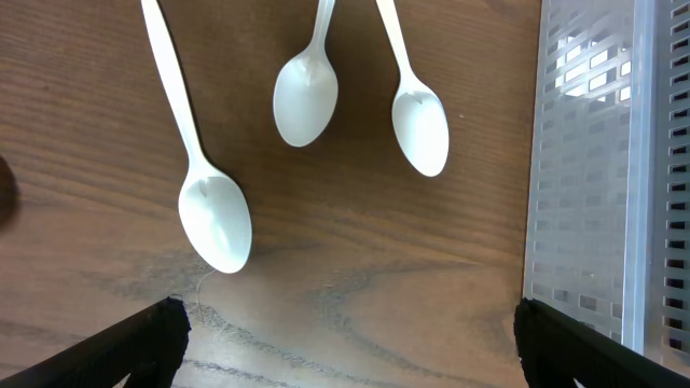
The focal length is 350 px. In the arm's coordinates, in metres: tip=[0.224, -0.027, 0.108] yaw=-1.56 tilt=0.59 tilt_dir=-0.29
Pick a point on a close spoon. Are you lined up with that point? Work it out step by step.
Close spoon: at (214, 210)
Going straight down, the gripper lands at: (306, 269)
Offset right in the picture ≈ -0.055 m
Offset up in the picture ≈ 0.035 m
Picture right, in the arm's axes = (cos(yaw), sin(yaw)) = (cos(-1.56), sin(-1.56)) = (0.011, -1.000)
Picture up, in the arm's axes = (-sin(yaw), cos(yaw)) = (1.000, 0.011)
Move = offset right × picture right + offset up × picture up = -0.055 × (0.011, -1.000) + 0.035 × (1.000, 0.011) = (0.034, 0.055) m
Goal = tip + move = (0.224, -0.027) + (0.034, 0.055) = (0.258, 0.028) m
Distance to move = √(0.034² + 0.055²) = 0.065 m
Lined up (within 0.02 m)? 0.065 ≥ 0.02, so no
